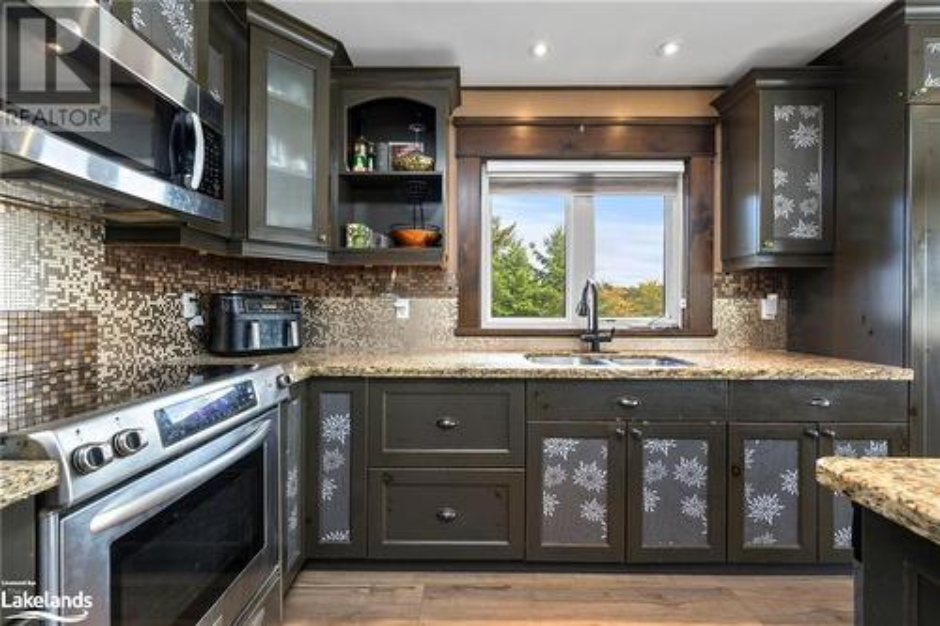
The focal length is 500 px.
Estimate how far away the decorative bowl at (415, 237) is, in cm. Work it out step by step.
Edges: (391, 237), (441, 237)
Real span ~ 24.9 cm
Span in pixels = 441 - 391 = 50 px
Distance = focal length * real span / span in pixels = 500 * 24.9 / 50 = 249.0 cm
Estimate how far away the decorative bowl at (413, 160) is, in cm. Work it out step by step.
Edges: (392, 161), (434, 161)
Real span ~ 20.3 cm
Span in pixels = 434 - 392 = 42 px
Distance = focal length * real span / span in pixels = 500 * 20.3 / 42 = 241.7 cm
